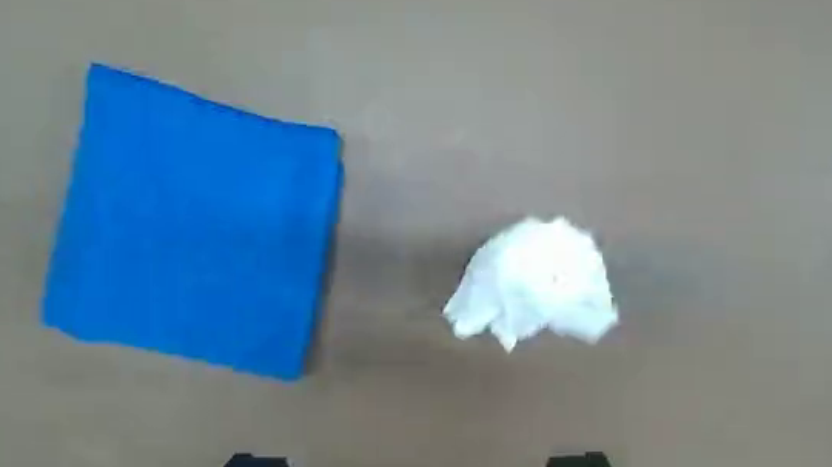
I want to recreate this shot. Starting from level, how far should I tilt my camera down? 85°
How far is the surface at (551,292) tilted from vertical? 74°
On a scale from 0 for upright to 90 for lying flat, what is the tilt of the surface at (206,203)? 85°
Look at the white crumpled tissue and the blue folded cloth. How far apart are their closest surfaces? 9.1 cm
